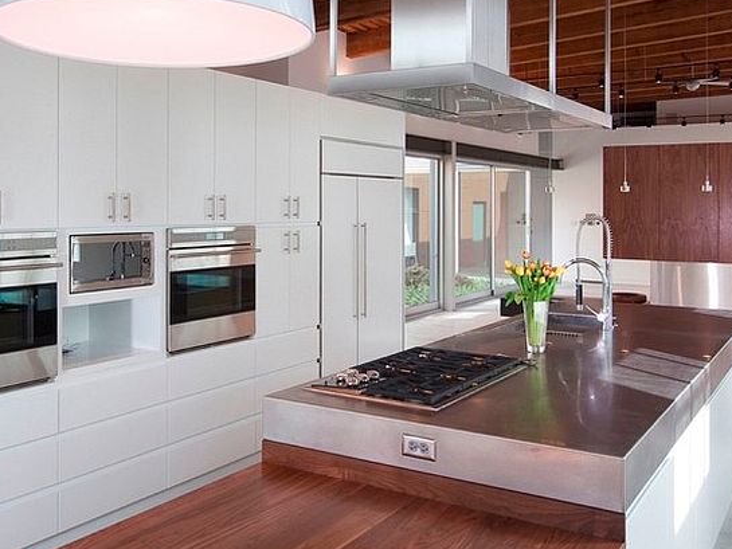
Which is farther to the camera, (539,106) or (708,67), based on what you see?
(708,67)

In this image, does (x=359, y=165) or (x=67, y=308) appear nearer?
(x=67, y=308)

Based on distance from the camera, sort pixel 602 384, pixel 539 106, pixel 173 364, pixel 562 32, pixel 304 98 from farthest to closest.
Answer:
pixel 562 32
pixel 304 98
pixel 173 364
pixel 539 106
pixel 602 384

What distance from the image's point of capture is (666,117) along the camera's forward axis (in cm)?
1451

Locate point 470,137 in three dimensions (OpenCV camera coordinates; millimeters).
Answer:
(1509, -1971, 11675)

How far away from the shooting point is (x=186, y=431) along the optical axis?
4166mm

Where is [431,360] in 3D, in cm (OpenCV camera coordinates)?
(24, 32, 296)

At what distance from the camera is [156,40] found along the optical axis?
148cm

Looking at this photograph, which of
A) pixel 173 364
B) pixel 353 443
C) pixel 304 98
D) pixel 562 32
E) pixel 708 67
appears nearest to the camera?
pixel 353 443

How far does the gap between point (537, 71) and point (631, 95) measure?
3339 mm

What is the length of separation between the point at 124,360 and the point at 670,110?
507 inches

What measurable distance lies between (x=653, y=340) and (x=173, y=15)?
2833mm

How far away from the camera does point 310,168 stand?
5015 mm

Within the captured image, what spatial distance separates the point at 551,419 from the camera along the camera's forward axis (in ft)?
7.09

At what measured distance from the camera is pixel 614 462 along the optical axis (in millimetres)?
1788

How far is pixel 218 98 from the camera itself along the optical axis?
14.1 ft

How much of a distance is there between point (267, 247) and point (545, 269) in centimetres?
190

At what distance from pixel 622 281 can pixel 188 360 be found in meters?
11.2

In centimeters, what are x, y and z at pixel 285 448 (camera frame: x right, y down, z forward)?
(-23, 49, 226)

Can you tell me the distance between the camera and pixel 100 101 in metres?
3.66

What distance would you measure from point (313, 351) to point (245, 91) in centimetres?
166

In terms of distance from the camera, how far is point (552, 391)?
256 centimetres
